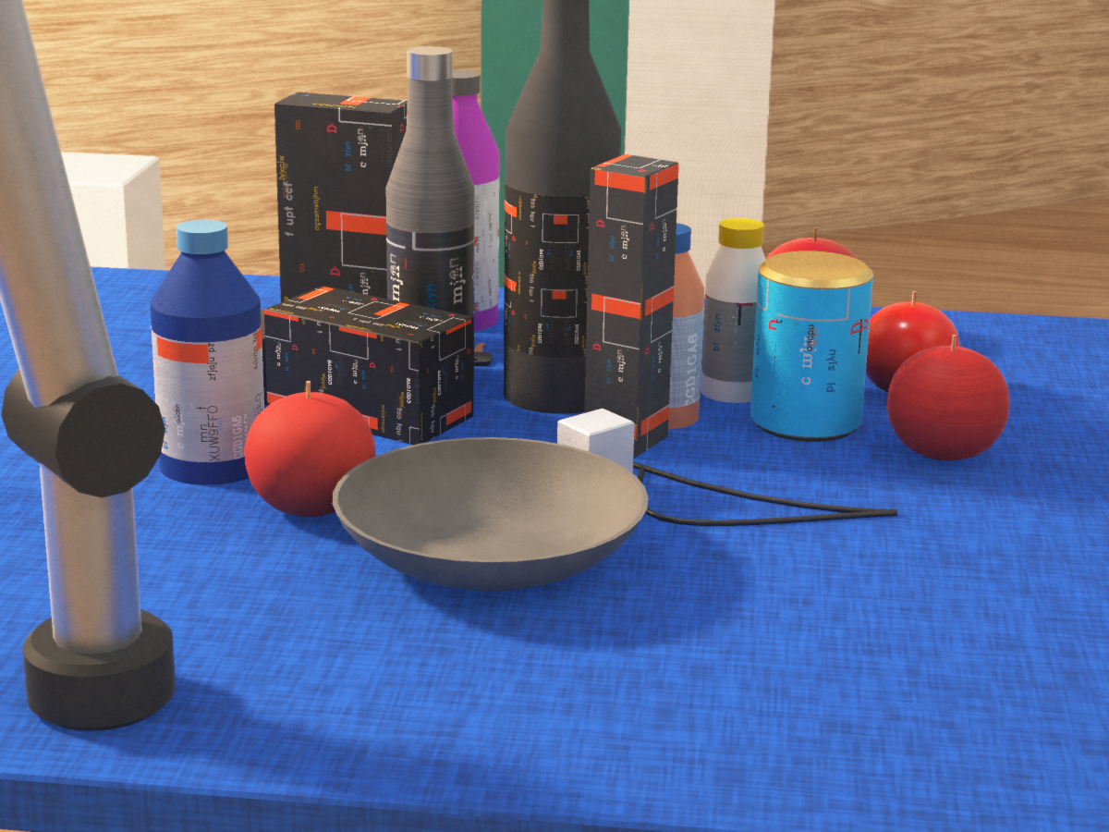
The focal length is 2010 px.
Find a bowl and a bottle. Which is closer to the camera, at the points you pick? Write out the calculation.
Bowl: at (490, 511), depth ≈ 117.7 cm
Bottle: at (431, 196), depth ≈ 132.8 cm
Depths: 117.7 < 132.8
Closer to the camera: bowl
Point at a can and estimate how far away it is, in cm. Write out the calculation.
Location: (810, 345)
Edges: (806, 441), (816, 252)
Apparent size = √((816 − 806)² + (441 − 252)²) = 189 px
True size ≈ 12.4 cm
Distance = focal length × true size / apparent size = 2010 × 12.4 / 189 = 131.9 cm
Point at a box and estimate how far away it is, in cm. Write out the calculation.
Location: (631, 292)
Edges: (586, 304), (671, 308)
Apparent size = √((671 − 586)² + (308 − 304)²) = 85 px
True size ≈ 5.6 cm
Distance = focal length × true size / apparent size = 2010 × 5.6 / 85 = 132.4 cm
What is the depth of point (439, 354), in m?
1.29
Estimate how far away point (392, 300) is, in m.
1.34
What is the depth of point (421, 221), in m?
1.33
